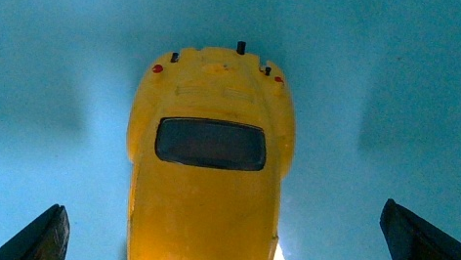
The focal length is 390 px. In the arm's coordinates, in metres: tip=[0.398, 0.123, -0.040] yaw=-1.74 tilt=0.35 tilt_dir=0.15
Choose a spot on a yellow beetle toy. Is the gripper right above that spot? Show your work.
Yellow beetle toy: pixel (204, 207)
Where the gripper would land: (218, 207)
Gap right in the picture ≈ -0.003 m
Gap up in the picture ≈ 0.008 m
Picture right, in the arm's axes = (cos(yaw), sin(yaw)) = (cos(-1.74), sin(-1.74)) = (-0.168, -0.986)
Picture up, in the arm's axes = (-sin(yaw), cos(yaw)) = (0.986, -0.168)
Move = gap right · picture right + gap up · picture up = -0.003 · (-0.168, -0.986) + 0.008 · (0.986, -0.168) = (0.008, 0.002) m
Target = tip + move = (0.398, 0.123) + (0.008, 0.002) = (0.406, 0.125) m
Distance to move = √(0.008² + 0.002²) = 0.008 m
Lined up (within 0.02 m)? 0.008 < 0.02, so yes
